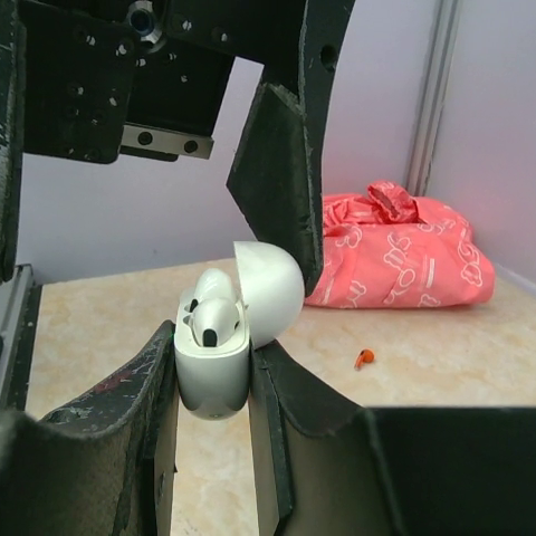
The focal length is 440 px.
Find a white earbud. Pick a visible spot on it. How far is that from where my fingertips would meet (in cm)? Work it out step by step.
Where the fingertips would meet: at (220, 331), depth ≈ 14.9 cm
White earbud: at (214, 318), depth ≈ 11.6 cm
Ahead = object depth - fingertip depth = 11.6 - 14.9 = -3.3 cm
Right of the fingertips ≈ -0.1 cm
Down from the fingertips ≈ -0.8 cm
Distance = √(ahead² + right² + down²) = √((-3.3)² + (-0.1)² + (-0.8)²) = 3.4 cm
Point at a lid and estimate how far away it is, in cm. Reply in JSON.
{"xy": [269, 274], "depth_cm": 11.5}
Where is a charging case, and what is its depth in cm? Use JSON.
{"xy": [212, 374], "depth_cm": 11.0}
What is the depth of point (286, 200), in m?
0.14
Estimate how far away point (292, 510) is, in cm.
6.5
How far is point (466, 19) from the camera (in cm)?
71.4
